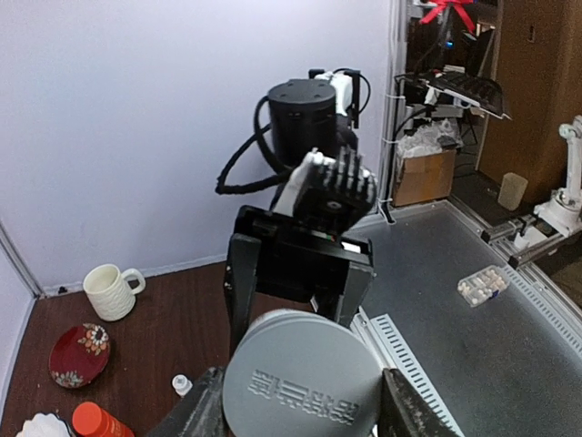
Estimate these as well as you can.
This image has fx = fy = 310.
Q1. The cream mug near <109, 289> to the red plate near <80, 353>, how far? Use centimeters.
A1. approximately 15.3 centimeters

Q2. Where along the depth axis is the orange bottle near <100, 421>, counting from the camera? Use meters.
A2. approximately 0.293 meters

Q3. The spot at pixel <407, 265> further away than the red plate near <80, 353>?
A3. yes

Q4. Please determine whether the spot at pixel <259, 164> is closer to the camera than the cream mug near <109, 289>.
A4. no

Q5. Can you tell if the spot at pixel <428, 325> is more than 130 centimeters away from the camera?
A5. no

